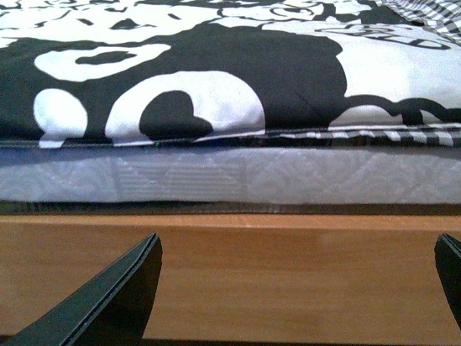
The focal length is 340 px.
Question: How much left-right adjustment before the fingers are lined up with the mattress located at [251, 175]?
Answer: 2.2cm left.

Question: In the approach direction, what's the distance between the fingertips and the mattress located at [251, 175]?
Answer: 14.4cm.

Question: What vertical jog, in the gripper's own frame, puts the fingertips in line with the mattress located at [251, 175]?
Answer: 6.1cm down.

